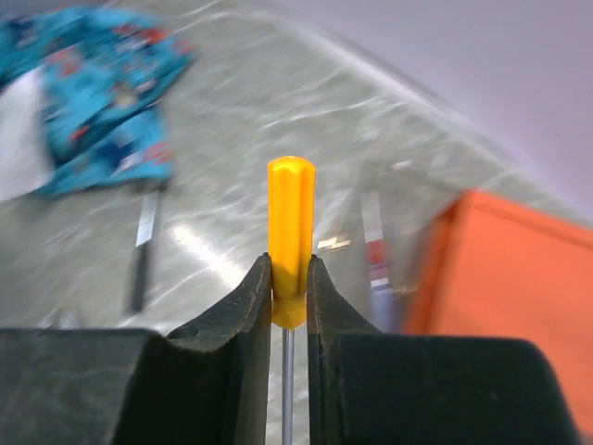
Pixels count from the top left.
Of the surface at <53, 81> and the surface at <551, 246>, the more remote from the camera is the surface at <53, 81>.
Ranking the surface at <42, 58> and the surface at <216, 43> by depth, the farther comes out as the surface at <216, 43>.
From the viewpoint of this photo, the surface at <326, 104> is 0.52 m away.
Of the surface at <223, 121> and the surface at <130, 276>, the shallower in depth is the surface at <130, 276>.
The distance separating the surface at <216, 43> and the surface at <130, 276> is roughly 0.36 m.
